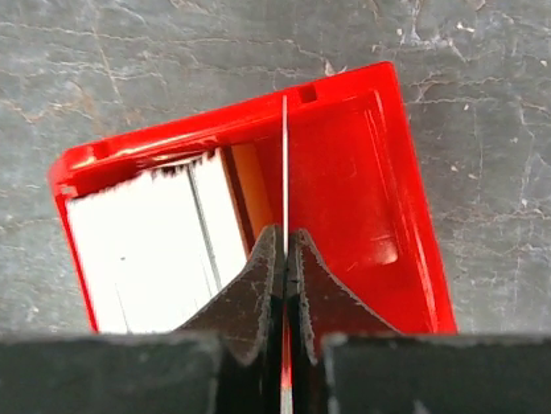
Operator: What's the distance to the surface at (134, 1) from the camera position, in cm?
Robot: The depth is 28.7 centimeters.
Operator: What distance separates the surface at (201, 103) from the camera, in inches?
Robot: The depth is 11.3 inches.
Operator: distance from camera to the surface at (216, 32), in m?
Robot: Approximately 0.283 meters.
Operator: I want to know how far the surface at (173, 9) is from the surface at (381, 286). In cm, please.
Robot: Somewhere around 19.1 centimeters.
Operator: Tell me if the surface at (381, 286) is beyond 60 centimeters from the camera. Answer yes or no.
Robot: No.
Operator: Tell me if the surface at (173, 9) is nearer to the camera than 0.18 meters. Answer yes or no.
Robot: No.
